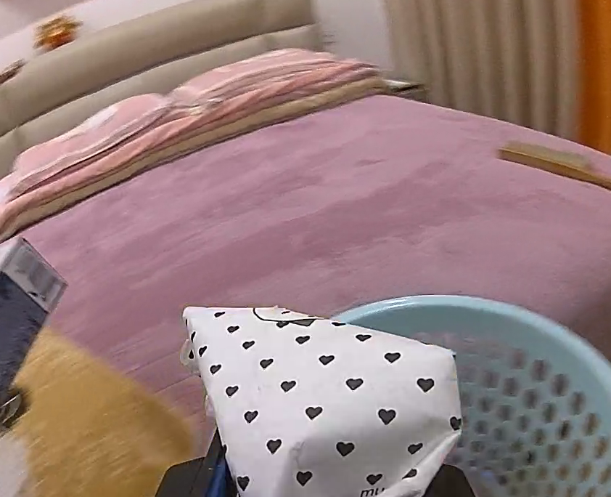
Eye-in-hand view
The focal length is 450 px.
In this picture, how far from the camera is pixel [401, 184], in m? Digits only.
0.941

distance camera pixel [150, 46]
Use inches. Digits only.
74.7

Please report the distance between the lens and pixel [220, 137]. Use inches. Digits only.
62.3

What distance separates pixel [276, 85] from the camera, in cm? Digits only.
168.3

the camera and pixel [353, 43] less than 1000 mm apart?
nope

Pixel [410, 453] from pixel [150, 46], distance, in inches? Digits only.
87.0

